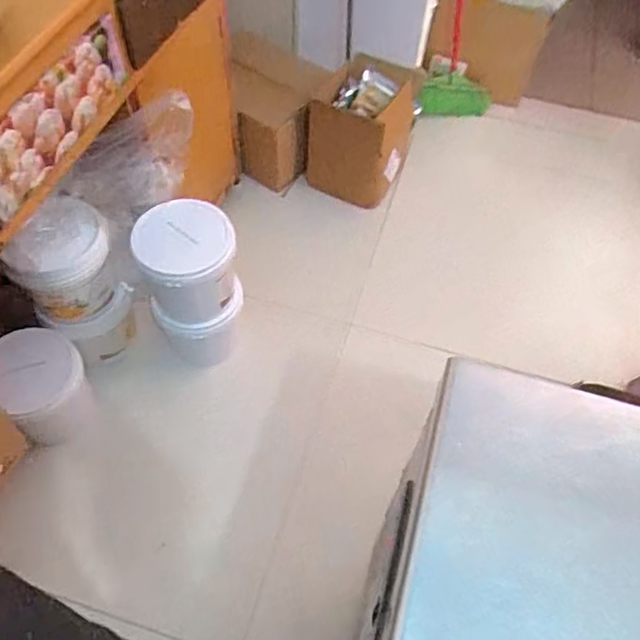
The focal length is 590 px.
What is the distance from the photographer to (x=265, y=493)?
4.804ft

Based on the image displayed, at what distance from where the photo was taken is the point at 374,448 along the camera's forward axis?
143.6 centimetres

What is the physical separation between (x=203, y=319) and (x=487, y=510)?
2.801 feet

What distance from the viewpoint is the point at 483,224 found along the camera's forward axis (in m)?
1.868

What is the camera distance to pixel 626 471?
1.678 feet

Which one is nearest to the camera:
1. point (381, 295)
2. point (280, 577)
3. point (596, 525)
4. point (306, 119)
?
point (596, 525)

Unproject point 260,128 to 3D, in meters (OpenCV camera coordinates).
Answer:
(-0.168, -0.539, 1.650)

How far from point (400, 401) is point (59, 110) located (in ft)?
3.251

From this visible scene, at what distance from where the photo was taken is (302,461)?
1.450 meters

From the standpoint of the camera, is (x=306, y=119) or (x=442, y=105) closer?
(x=306, y=119)

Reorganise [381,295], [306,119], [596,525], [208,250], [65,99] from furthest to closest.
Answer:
[381,295] → [306,119] → [208,250] → [65,99] → [596,525]

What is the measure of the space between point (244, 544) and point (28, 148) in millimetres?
1040

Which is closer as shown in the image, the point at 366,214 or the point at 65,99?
the point at 65,99

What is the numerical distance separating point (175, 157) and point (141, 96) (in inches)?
6.20

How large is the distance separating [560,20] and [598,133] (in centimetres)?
44.1

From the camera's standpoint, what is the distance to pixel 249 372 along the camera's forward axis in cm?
153.6

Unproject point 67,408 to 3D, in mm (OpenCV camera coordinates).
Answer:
(-616, 215, 1431)

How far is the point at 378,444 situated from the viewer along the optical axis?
1.439 meters

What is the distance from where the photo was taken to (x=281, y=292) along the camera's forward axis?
167.6 cm

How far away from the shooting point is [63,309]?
1191 millimetres

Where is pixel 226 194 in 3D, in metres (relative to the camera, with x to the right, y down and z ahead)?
(-0.278, -0.371, 1.740)

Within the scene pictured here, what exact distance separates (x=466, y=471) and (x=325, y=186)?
1348mm

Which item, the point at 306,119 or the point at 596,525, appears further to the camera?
the point at 306,119
